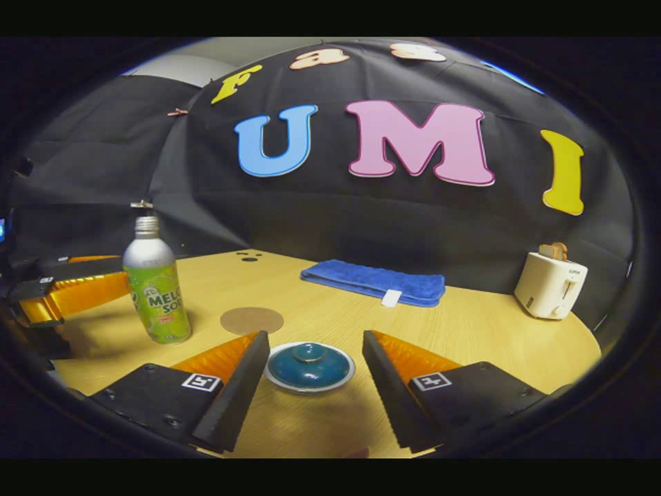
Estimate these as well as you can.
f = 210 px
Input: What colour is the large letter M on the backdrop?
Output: The large letter M is pink.
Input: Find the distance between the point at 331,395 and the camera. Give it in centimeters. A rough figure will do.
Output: ~16 cm
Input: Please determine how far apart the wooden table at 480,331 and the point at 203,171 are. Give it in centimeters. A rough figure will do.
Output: ~113 cm
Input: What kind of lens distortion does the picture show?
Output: Wide-angle fisheye distortion with dark edges.
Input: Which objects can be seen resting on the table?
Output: A soda bottle, a round brown coaster, a lidded bowl, a folded towel and a toaster are on the table.
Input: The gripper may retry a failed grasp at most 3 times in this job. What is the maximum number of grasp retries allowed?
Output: 3 retries.
